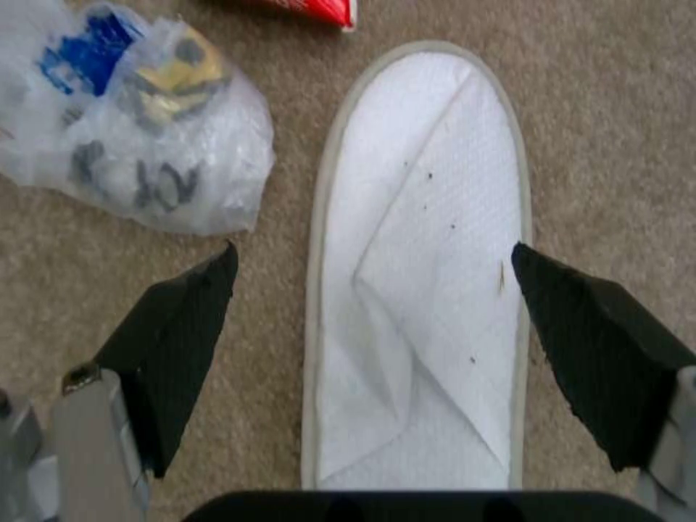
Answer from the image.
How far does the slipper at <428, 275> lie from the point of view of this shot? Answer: Close to 0.177 m.
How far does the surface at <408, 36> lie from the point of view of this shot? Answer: Close to 0.226 m.
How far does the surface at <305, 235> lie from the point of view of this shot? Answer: Close to 0.186 m.
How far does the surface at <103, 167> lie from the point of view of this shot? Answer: Close to 0.152 m.
